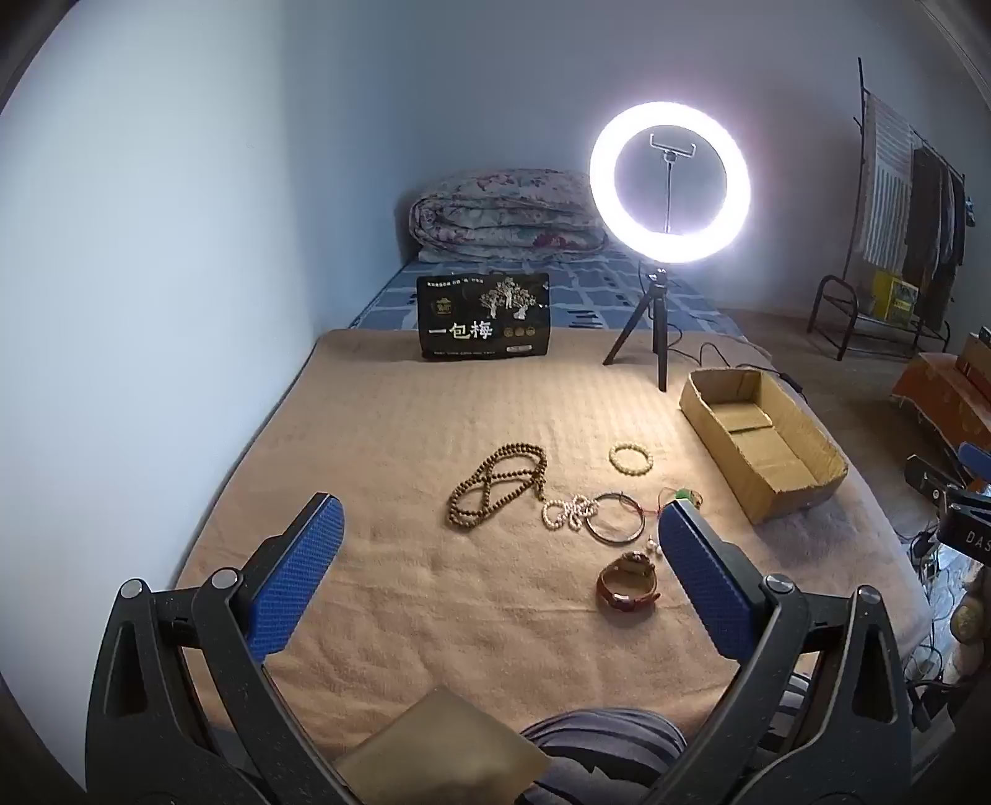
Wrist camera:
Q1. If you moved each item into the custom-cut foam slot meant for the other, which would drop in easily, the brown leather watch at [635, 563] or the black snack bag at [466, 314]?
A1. the brown leather watch

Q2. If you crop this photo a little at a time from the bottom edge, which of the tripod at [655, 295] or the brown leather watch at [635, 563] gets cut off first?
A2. the brown leather watch

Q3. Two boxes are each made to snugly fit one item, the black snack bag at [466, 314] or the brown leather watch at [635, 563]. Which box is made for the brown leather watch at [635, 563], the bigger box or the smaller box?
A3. the smaller box

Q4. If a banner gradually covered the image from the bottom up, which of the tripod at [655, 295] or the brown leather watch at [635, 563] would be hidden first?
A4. the brown leather watch

